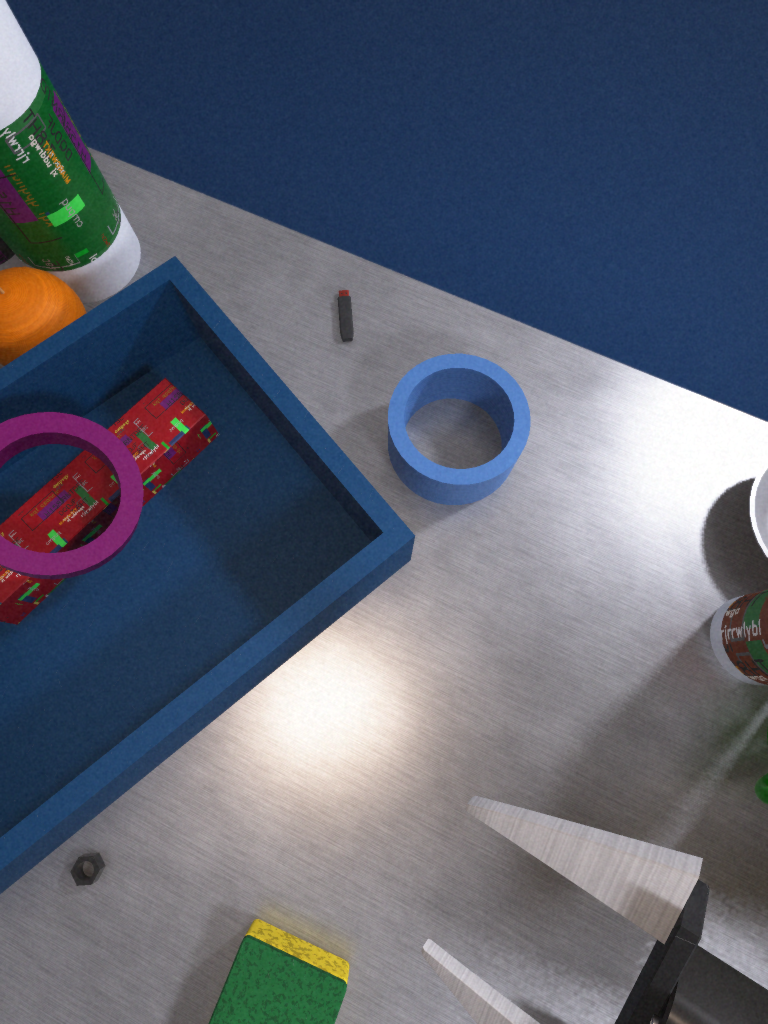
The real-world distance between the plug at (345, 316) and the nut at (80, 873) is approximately 43.0 centimeters.
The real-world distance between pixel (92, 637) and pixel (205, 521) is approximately 11.0 centimeters.
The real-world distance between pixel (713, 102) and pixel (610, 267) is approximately 66.1 centimeters.
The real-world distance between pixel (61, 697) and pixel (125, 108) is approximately 194.7 centimeters.
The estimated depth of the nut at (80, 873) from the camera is 38.5 centimeters.
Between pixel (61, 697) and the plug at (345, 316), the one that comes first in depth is pixel (61, 697).
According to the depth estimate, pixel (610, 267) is 161.6 centimeters from the camera.
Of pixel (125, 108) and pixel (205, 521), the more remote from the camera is pixel (125, 108).
